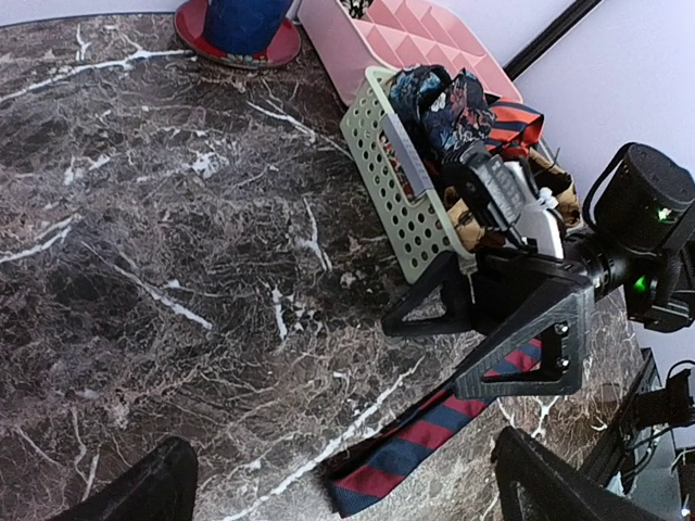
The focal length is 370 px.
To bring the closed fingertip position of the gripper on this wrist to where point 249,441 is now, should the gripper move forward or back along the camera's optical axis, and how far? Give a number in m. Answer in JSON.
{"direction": "forward", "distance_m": 0.138}

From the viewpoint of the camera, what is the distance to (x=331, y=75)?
414mm

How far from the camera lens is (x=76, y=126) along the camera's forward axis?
253 millimetres

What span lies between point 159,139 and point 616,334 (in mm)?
740

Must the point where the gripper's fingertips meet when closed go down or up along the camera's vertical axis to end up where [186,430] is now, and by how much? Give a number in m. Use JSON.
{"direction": "down", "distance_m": 0.057}

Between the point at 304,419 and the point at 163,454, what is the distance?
191mm

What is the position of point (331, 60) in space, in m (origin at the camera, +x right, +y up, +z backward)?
(-0.008, 0.243, -0.405)

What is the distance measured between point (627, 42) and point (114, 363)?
981 mm

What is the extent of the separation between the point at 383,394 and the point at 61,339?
0.25 meters

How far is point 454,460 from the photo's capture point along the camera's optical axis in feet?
0.97

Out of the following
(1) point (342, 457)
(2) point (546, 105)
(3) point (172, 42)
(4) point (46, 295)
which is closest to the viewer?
(4) point (46, 295)

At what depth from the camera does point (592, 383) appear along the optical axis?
17.39 inches

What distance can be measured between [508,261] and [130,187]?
0.28m

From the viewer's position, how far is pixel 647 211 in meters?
0.17

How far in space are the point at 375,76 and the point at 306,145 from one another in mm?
97

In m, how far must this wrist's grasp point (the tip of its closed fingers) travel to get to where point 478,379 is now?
0.10

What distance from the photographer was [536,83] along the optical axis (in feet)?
2.43

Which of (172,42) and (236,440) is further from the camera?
(172,42)

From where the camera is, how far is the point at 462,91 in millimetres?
306

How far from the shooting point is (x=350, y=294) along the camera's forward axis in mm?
315

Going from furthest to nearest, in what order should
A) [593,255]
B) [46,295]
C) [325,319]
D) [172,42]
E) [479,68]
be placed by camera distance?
1. [479,68]
2. [172,42]
3. [325,319]
4. [593,255]
5. [46,295]

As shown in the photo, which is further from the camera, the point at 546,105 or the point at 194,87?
the point at 546,105

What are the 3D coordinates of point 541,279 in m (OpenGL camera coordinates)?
(0.115, -0.010, -0.190)

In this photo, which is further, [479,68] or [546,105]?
[546,105]

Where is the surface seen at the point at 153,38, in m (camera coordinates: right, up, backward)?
(-0.205, 0.248, -0.327)

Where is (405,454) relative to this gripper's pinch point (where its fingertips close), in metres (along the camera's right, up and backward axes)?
(0.050, -0.095, -0.167)

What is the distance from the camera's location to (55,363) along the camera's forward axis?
0.622 feet
